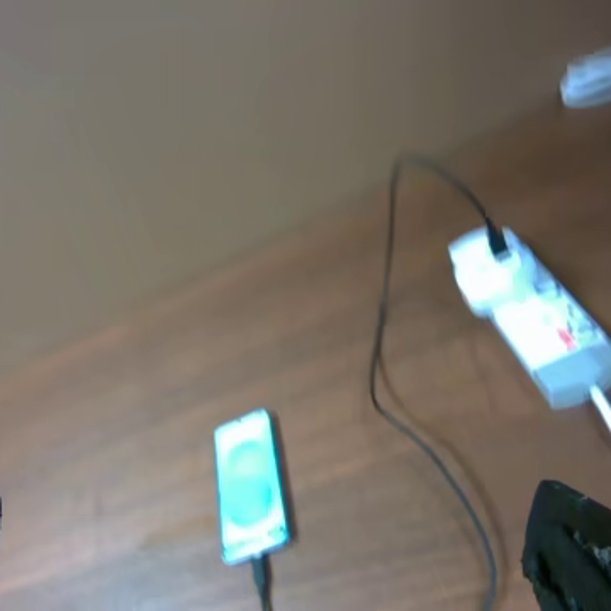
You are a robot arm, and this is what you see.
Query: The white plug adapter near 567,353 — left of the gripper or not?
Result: no
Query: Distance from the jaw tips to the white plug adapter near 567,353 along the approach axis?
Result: 0.324m
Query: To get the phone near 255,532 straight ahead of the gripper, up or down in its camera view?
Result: down
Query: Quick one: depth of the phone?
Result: 0.508m
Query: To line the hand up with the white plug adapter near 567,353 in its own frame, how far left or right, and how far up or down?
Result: right by 0.249m / down by 0.154m
